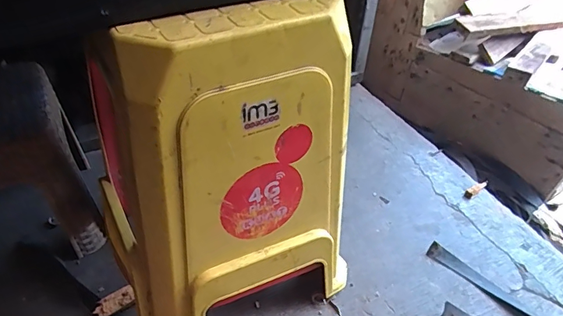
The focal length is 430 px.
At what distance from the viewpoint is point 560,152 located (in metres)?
1.060

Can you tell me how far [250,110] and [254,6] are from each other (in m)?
0.107

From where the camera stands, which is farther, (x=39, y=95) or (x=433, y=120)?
(x=433, y=120)

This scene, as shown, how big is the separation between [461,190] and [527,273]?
0.720 feet

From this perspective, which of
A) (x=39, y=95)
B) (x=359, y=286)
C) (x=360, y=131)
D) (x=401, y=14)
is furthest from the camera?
(x=401, y=14)

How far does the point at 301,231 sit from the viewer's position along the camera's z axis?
2.041 ft

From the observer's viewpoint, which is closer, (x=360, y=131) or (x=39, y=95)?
(x=39, y=95)

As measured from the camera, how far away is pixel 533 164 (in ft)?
3.636

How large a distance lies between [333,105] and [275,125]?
0.265 ft

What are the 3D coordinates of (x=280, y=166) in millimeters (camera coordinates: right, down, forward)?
(-2, 12, 533)

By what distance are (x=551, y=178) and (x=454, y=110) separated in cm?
29.3

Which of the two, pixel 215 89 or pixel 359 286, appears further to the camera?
pixel 359 286

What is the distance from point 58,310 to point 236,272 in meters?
0.346

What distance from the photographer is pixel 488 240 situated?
0.857 m

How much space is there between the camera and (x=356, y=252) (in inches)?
32.38

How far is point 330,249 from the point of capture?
651 mm

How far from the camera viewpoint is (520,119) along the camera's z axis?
1.113 metres

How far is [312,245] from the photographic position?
0.629m

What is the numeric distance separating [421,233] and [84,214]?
646mm

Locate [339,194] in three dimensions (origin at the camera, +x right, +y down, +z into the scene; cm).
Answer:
(8.2, 5.5, 63.1)

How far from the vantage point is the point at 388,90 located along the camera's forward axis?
4.590 feet

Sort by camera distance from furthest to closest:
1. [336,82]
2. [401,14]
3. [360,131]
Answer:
[401,14] > [360,131] > [336,82]

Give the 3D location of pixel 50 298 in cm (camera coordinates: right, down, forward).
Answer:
(-40.2, 24.4, 68.7)
